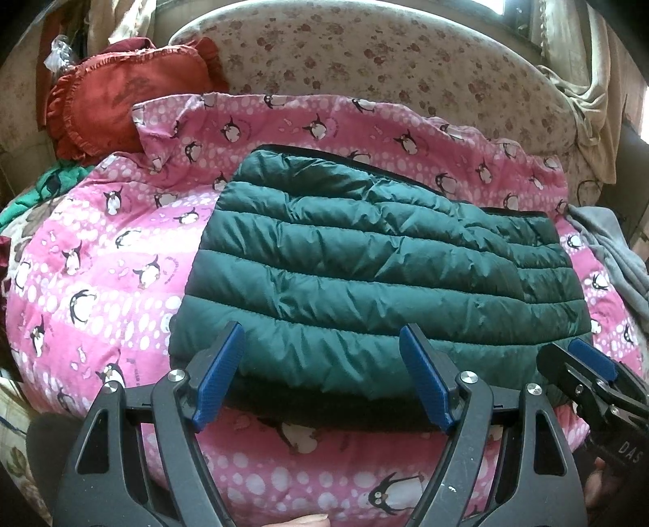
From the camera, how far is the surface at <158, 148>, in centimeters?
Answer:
38 centimeters
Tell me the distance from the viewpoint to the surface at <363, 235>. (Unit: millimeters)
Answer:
188 millimeters
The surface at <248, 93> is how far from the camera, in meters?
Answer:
0.47 meters
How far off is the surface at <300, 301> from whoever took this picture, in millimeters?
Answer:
166 millimeters
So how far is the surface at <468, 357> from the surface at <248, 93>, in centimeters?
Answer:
63 centimeters
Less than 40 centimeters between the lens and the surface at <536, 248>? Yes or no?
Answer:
yes
